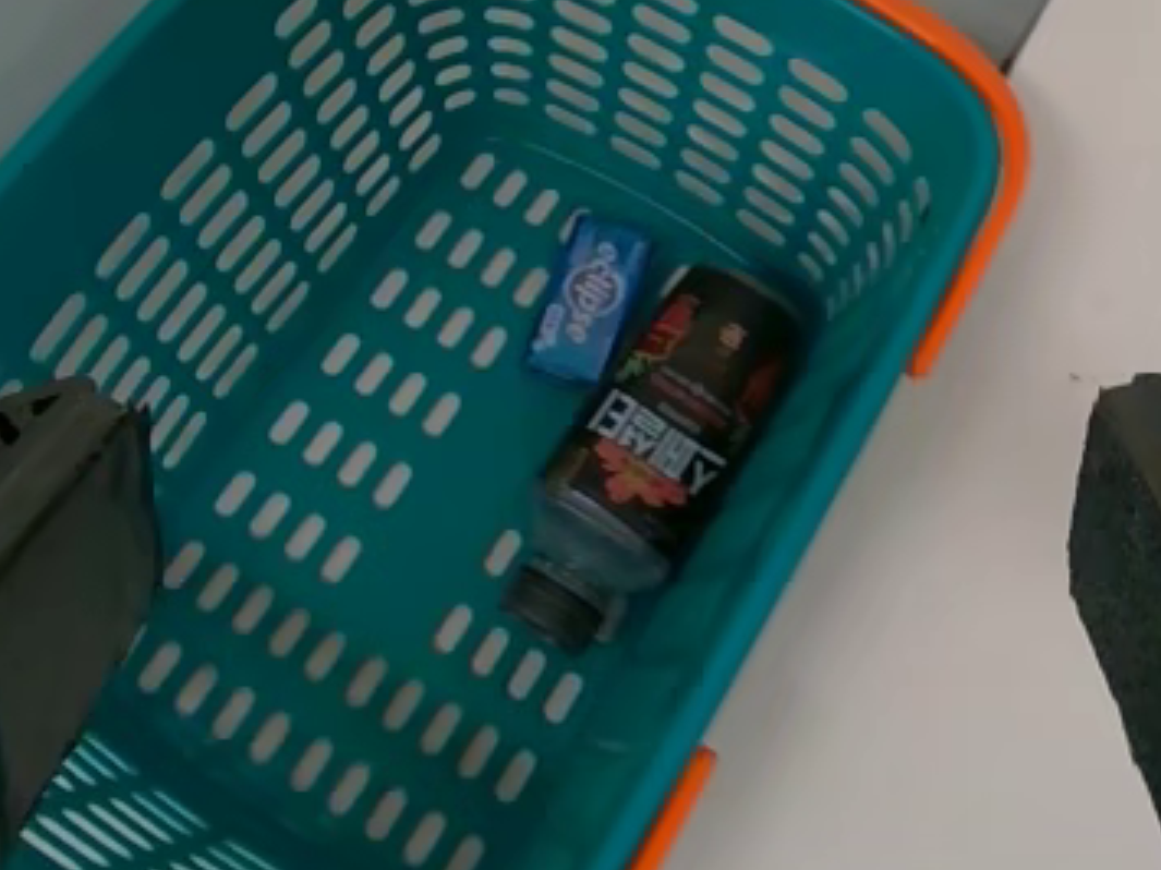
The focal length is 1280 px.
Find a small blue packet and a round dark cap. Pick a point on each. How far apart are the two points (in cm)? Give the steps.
Small blue packet: at (596, 273), depth: about 56.5 cm
Round dark cap: at (541, 600), depth: about 48.8 cm
Offset across the image: about 12.7 cm
Depth offset = 56.5 - 48.8 = 7.7 cm
Total distance = sqrt(offset across the image^2 + depth offset^2) = sqrt(12.7^2 + 7.7^2) = 14.9 cm
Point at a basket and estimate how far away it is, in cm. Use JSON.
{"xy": [351, 835], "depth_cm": 49.6}
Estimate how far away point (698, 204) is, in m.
0.590
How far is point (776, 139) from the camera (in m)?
0.528
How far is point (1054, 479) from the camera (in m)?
0.437
